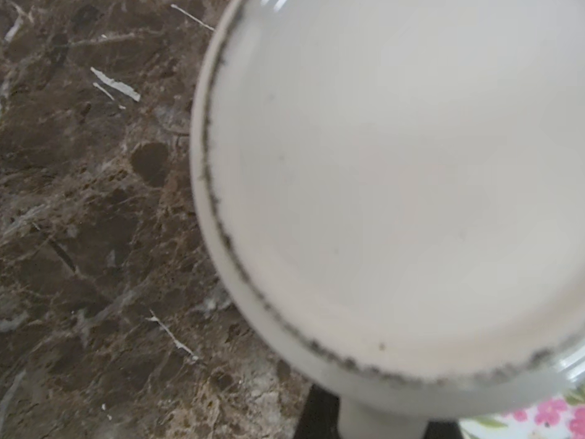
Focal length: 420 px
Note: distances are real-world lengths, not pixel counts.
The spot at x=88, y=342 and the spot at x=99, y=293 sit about 17 mm from each other.
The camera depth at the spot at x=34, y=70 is 194 mm.
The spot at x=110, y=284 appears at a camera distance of 181 mm.
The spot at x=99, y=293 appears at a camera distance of 182 mm.
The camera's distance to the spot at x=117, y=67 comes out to 180 mm.
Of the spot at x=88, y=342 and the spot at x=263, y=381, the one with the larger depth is the spot at x=88, y=342.
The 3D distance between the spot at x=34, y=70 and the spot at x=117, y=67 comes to 39 mm.
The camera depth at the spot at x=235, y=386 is 163 mm.
